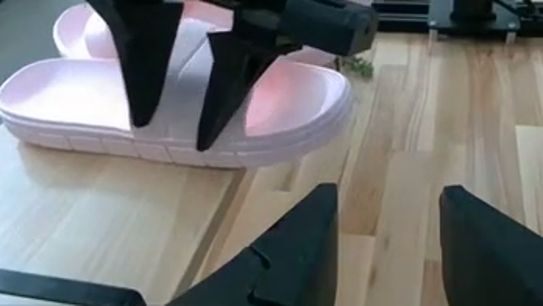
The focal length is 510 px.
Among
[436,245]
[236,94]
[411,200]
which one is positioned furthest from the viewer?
[411,200]

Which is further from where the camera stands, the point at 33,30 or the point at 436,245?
the point at 33,30

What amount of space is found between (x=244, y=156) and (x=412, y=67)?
38.8cm

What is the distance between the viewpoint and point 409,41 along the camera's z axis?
2.306 feet

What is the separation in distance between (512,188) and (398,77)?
0.23 m

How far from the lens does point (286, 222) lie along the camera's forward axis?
0.09 m

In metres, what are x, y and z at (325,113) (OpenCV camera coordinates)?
(0.035, -0.026, 0.326)

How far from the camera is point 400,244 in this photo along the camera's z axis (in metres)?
0.44

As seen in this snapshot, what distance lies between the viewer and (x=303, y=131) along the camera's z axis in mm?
325

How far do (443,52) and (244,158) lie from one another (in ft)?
1.44

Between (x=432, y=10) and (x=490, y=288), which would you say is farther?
(x=432, y=10)

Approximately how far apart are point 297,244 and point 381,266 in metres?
0.37

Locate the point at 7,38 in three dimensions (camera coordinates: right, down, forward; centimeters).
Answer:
(-140.7, -62.5, 292.2)

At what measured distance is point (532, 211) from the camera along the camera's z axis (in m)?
0.44

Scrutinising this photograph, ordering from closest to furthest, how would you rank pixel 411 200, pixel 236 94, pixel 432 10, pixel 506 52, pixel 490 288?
pixel 490 288 → pixel 236 94 → pixel 411 200 → pixel 506 52 → pixel 432 10

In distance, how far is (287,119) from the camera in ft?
1.09

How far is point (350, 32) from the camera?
24.1cm

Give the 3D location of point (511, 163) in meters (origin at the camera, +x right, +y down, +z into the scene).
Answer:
(0.246, 0.011, 0.490)

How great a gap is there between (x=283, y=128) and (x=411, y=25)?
0.47 m

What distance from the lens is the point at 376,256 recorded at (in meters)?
0.44

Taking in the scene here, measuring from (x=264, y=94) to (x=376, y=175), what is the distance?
20.0 cm

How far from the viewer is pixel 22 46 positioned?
2.81 meters

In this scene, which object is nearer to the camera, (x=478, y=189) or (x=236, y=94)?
(x=236, y=94)
